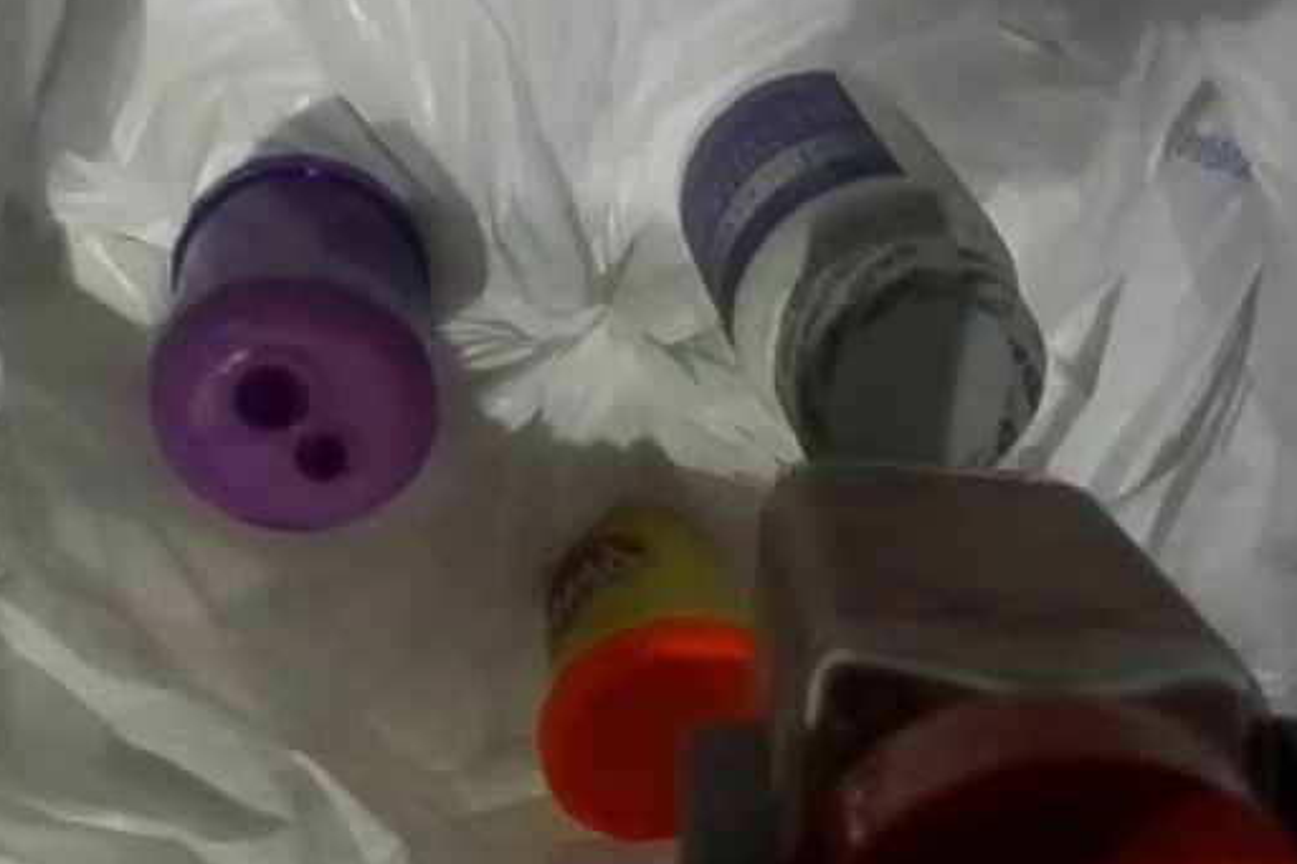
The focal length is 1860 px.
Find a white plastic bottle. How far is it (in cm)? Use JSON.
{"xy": [860, 272], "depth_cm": 27.3}
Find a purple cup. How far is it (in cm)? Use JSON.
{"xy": [297, 368], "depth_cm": 28.8}
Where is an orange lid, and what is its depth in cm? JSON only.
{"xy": [657, 685], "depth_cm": 34.1}
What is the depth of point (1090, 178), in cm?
35.2
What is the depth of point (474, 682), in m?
0.384
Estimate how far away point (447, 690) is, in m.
0.384
